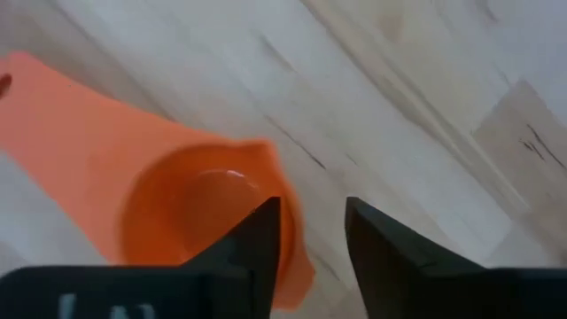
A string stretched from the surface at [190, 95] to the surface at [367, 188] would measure 9 cm.
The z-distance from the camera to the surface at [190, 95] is 12 cm.
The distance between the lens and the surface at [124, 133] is 9 cm.
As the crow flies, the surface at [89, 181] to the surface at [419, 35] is 15 cm.
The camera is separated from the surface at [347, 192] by 13 cm.
